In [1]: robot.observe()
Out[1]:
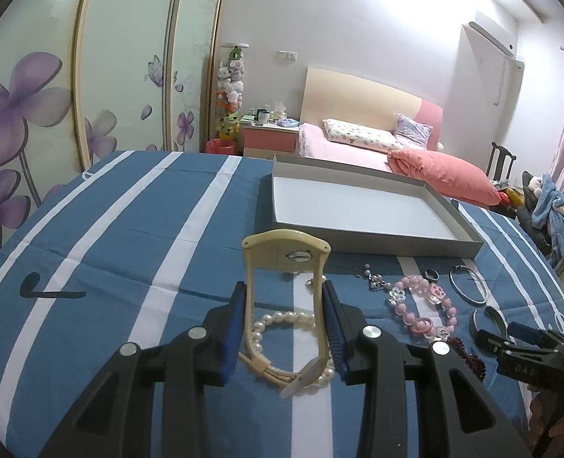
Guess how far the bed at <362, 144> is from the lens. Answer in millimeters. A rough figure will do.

1707 millimeters

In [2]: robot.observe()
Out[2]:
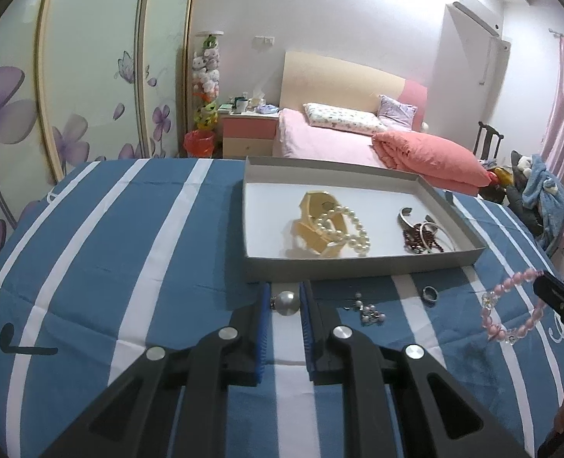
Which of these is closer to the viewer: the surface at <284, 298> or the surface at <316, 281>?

The surface at <284, 298>

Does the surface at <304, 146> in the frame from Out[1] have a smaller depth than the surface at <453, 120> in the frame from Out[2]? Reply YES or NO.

YES

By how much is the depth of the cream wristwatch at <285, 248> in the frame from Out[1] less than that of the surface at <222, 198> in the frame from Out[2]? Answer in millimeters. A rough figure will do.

189 millimeters

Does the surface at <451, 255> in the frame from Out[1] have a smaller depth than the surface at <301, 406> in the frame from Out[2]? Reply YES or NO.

NO

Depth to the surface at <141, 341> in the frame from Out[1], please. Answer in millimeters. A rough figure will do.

145 millimeters

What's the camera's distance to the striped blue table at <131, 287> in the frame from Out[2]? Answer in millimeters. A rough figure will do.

186 millimeters

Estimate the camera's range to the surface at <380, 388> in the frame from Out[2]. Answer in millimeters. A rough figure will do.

49 millimeters

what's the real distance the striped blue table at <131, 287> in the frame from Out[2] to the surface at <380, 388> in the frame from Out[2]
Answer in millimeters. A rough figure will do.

217 millimeters

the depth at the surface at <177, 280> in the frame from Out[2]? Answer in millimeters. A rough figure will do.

203 millimeters

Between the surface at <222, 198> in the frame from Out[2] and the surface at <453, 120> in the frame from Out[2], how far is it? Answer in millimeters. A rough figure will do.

2924 millimeters

